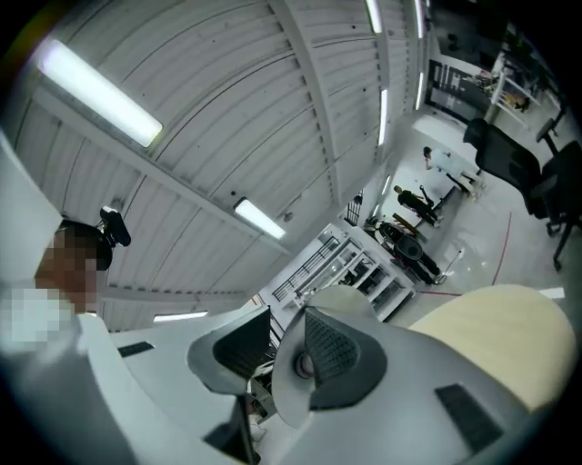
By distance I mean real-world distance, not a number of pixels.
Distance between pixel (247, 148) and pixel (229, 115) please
0.44 m
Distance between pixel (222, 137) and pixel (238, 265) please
2.45 m
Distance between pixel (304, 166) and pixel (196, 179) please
1.70 m
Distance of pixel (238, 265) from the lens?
2.93 m
